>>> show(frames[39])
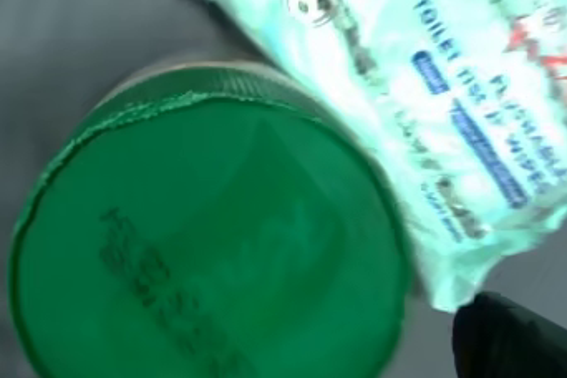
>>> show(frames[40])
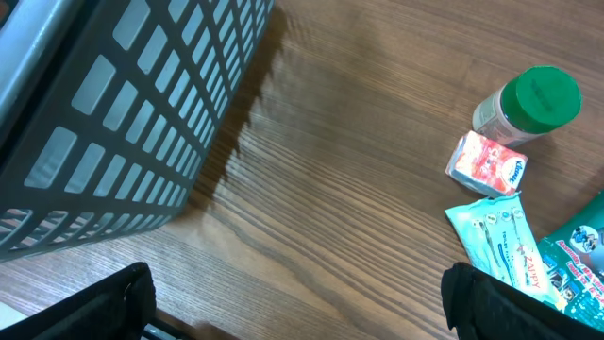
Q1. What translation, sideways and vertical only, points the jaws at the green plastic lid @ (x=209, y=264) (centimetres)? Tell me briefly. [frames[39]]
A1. 0.1 cm right and 1.6 cm up to line up with the green plastic lid @ (x=209, y=264).

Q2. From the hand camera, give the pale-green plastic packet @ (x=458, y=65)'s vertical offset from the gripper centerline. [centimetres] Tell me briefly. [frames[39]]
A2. Around 2.7 cm up, I think.

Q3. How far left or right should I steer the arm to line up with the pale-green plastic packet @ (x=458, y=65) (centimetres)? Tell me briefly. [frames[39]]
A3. Something like 6.3 cm right.

